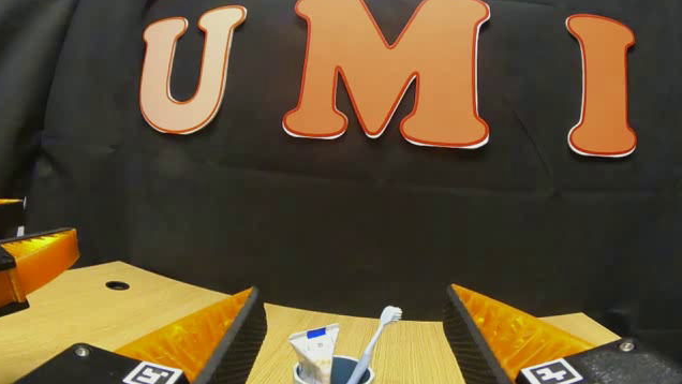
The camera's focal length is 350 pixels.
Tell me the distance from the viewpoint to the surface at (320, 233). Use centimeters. 63.2 centimeters
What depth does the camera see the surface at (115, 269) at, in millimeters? 743 millimeters
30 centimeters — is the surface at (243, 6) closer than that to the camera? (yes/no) no
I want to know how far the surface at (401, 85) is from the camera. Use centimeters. 54.1 centimeters
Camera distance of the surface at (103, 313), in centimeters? 50.2 centimeters
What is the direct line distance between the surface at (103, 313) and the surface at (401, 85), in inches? 26.8 inches
